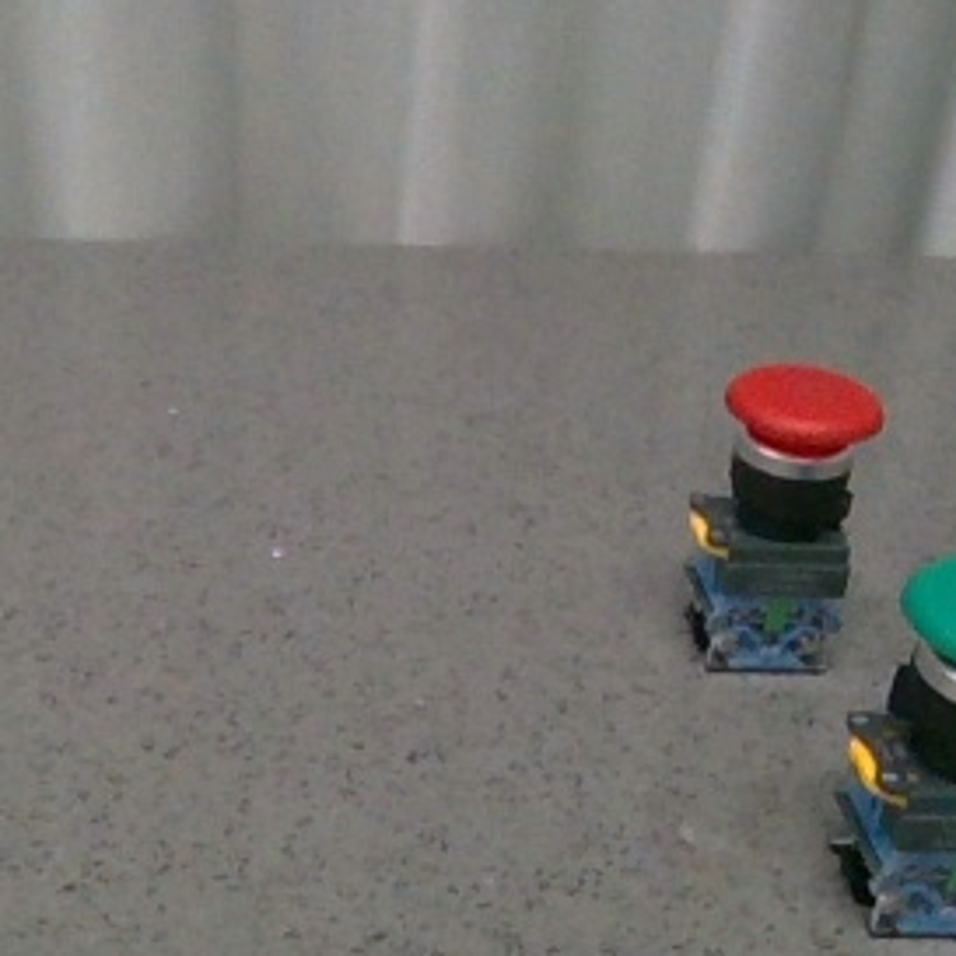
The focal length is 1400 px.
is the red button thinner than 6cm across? yes
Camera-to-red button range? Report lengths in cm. about 34.2cm
